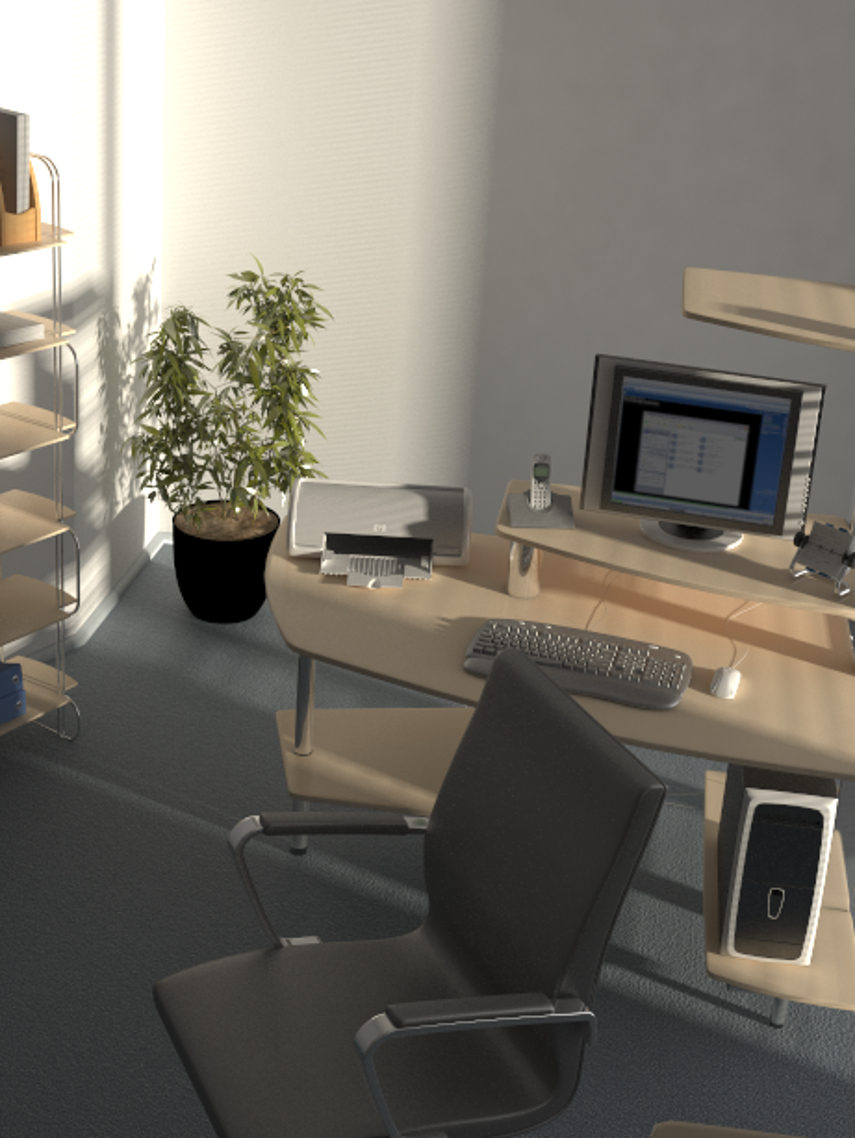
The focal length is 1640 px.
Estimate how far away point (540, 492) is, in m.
3.780
